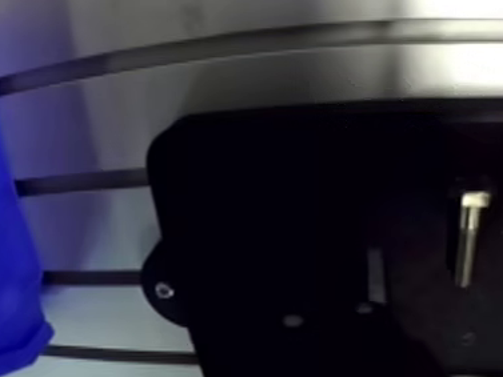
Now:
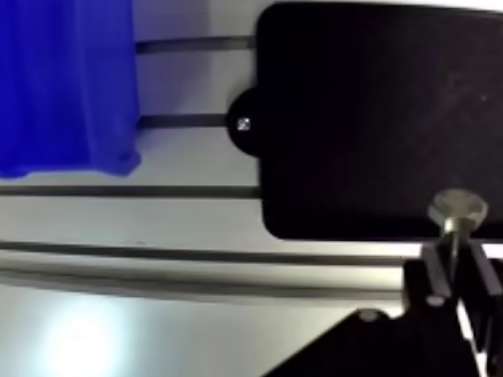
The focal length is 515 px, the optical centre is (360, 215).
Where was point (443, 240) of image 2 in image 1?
moved
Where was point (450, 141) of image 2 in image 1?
[459, 294]
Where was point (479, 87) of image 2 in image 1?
[500, 217]
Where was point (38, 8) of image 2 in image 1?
out of view
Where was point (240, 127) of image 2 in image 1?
[161, 295]
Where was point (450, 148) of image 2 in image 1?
[459, 302]
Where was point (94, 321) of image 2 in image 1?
out of view
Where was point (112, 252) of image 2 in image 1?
out of view
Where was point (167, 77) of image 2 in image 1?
[63, 225]
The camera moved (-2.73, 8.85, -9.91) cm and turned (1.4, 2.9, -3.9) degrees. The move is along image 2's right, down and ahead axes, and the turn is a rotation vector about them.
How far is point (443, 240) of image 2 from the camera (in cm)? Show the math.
Same point in image 1: it moved, so can't triangulate
Estimated depth ≈ 17.1 cm
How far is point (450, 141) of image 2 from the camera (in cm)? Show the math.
Same point in image 1: (459, 294)
Lens distortion: small
Without the rotation = (459, 294) rotated by (-1.4, -2.9, 3.9) degrees = (427, 312)
Disparity in y = 312 − 141 = 171 px
Pixels from centre = 312 − 215 = 97 px
Depth = (focal length × move down − pixels from centre × move ahead) ÷ disparity = (515 × 8.85 − 97 × (-9.91)) ÷ 171 = (4557.75 − (-961.27)) ÷ 171 = 5519.02 ÷ 171 = 32.3 cm
